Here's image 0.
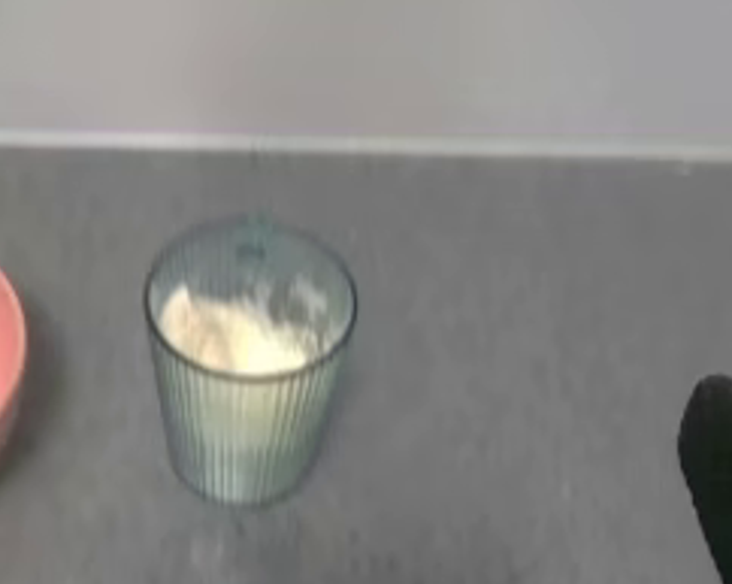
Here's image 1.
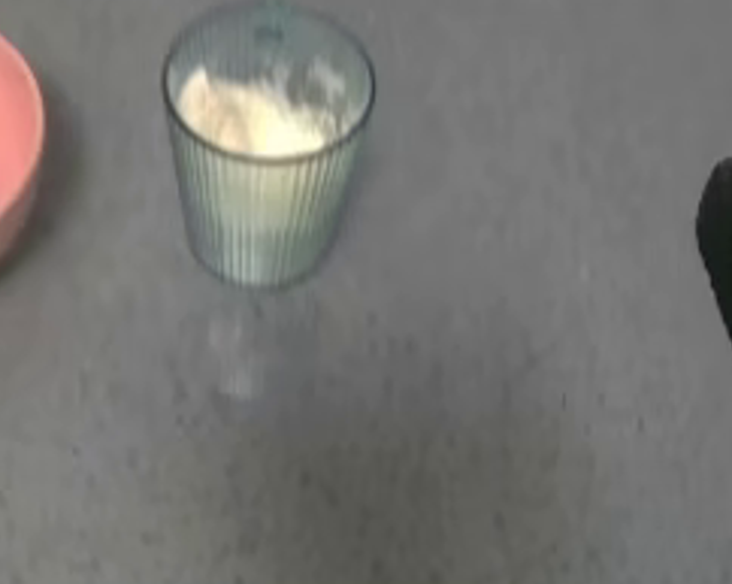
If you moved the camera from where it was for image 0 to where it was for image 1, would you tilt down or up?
Down.
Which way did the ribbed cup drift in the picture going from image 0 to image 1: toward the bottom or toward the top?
Toward the top.
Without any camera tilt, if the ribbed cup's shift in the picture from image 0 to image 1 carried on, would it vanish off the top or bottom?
Top.
